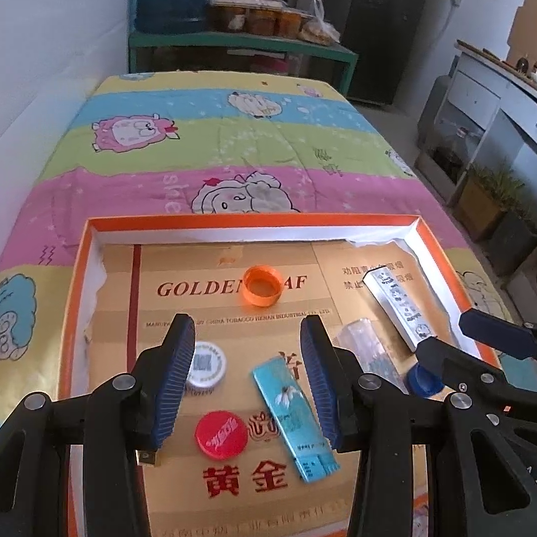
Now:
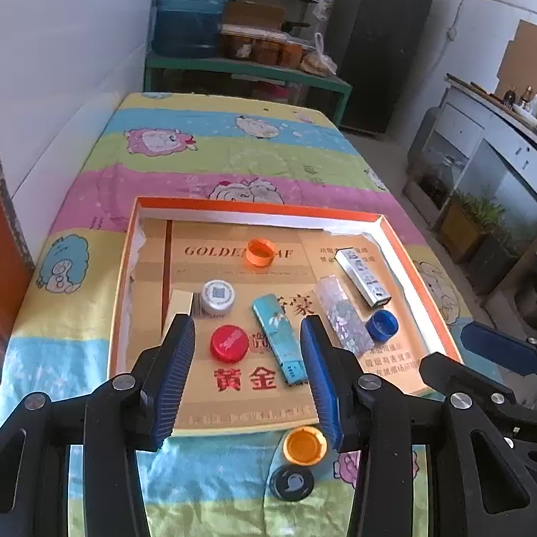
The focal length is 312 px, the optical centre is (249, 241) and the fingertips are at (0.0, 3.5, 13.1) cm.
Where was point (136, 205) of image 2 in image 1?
[89, 230]
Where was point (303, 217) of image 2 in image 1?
[320, 226]
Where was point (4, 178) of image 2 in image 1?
out of view
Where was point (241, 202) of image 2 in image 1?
[233, 214]
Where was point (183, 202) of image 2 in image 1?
[152, 221]
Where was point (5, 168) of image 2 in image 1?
out of view
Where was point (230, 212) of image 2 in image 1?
[219, 228]
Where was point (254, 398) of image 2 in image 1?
[258, 503]
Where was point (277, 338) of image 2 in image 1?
[288, 423]
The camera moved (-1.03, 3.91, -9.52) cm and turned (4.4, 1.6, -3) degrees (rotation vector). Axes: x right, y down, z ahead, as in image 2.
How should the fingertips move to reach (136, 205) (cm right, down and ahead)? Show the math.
Match in image 1: (89, 230)
Lens distortion: too large to triangulate
Depth by eye ≈ 30.2 cm
Right of the camera ≈ -11.5 cm
Down from the camera ≈ -3.7 cm
Offset = (right, down, depth) - fingertips = (-11.5, -3.7, 30.2) - (0.0, 3.5, 13.1) = (-11.5, -7.2, 17.1) cm
Between the fingers? no
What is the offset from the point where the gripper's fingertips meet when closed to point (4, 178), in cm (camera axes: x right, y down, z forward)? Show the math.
Match in image 1: out of view, so can't triangulate
Depth by eye ≈ 19.3 cm
Right of the camera ≈ -20.0 cm
Down from the camera ≈ -5.2 cm
Offset = (right, down, depth) - fingertips = (-20.0, -5.2, 19.3) - (0.0, 3.5, 13.1) = (-20.0, -8.7, 6.2) cm
Between the fingers? no
